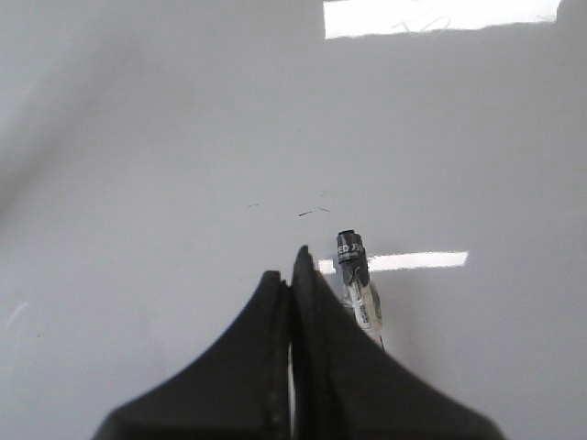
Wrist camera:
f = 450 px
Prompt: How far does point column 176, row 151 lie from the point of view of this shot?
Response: around 15.3 in

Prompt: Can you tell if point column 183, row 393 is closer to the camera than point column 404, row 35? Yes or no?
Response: yes

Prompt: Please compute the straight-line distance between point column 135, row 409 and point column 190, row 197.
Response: around 13.0 in

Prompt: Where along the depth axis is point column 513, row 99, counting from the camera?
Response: around 15.6 in

